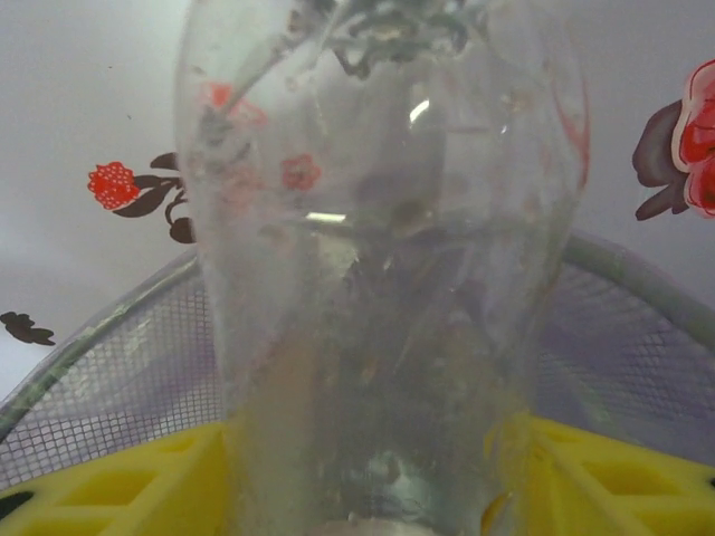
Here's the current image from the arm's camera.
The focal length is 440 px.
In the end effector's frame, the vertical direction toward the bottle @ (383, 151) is up.
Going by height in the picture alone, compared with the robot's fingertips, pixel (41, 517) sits lower.
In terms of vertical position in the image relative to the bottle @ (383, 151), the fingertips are further down.
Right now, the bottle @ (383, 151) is 131 millimeters from the gripper tips.
